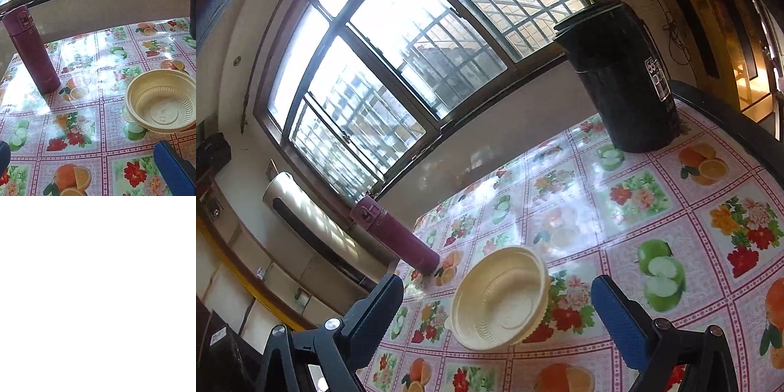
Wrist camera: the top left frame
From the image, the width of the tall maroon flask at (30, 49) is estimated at 6.2 cm.
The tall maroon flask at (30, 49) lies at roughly 36.3 cm from the camera.
